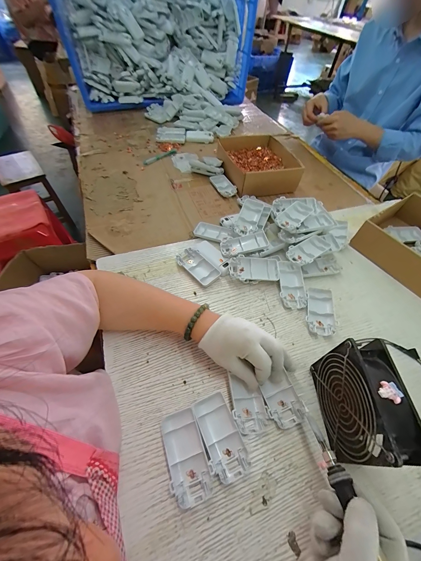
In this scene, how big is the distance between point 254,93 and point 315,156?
193.5cm

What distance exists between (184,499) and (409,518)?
10.22 inches

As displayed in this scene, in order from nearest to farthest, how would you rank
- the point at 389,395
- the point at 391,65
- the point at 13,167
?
1. the point at 389,395
2. the point at 391,65
3. the point at 13,167

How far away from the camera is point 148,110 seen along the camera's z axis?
0.903 m

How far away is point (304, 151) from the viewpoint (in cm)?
83.0

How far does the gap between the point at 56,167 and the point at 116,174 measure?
1306mm

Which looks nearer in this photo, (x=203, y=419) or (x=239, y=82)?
(x=203, y=419)

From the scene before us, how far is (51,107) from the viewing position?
158.8cm

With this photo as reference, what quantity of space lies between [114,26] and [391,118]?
3.181ft

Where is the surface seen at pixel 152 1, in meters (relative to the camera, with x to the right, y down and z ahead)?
(-0.203, -0.986, 0.827)

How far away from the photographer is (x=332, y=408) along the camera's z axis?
0.991 ft

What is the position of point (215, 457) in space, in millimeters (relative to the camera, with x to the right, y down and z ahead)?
(7, 220, 292)

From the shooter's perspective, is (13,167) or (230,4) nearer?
(230,4)

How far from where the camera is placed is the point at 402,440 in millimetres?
224

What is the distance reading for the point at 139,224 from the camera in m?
0.550

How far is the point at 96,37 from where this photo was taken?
73.3 cm

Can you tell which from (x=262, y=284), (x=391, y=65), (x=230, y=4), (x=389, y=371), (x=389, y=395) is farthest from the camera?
(x=230, y=4)

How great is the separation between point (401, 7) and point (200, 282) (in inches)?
42.10

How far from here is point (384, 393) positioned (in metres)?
0.235

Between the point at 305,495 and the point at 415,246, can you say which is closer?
the point at 305,495

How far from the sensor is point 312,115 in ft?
2.741

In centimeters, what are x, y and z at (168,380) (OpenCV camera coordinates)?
(-6.2, 14.8, 34.8)

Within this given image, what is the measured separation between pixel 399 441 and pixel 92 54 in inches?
45.74
